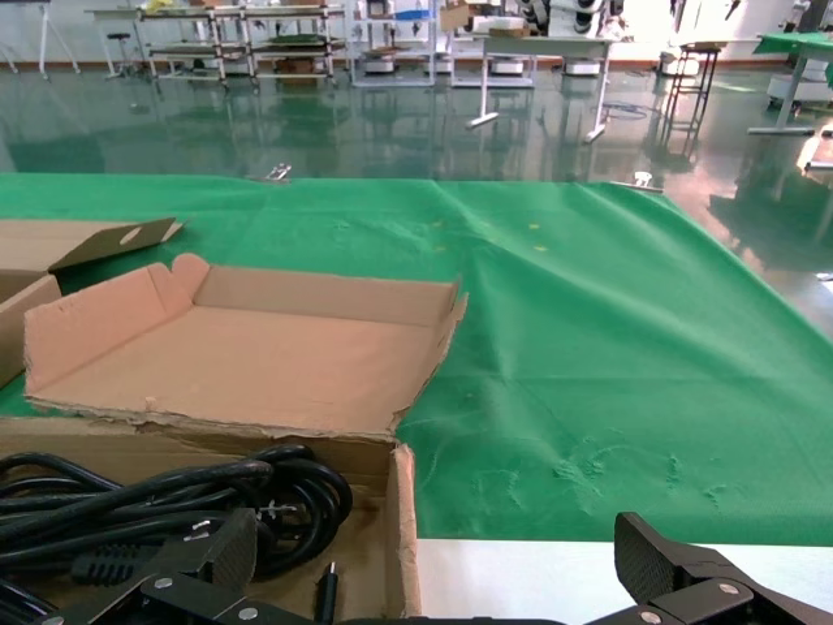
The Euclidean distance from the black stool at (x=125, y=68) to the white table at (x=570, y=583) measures 594.9 cm.
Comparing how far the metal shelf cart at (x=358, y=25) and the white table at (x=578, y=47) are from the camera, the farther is the metal shelf cart.
